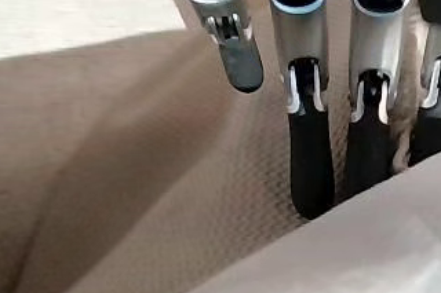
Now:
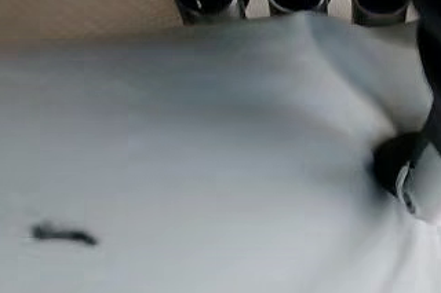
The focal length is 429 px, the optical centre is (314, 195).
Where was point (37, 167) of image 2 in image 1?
out of view
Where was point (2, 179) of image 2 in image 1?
out of view
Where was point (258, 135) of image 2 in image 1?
out of view
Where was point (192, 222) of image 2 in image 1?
out of view
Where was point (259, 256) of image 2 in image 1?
out of view
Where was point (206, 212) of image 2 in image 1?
out of view
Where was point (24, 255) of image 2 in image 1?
out of view
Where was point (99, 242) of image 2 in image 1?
out of view
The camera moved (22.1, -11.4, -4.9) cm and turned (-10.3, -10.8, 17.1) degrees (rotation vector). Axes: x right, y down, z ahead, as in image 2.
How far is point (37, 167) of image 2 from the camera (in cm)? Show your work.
Same point in image 1: out of view, so can't triangulate
Depth ≈ 12.2 cm
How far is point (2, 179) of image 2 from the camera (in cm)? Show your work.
Same point in image 1: out of view, so can't triangulate
Depth ≈ 11.9 cm
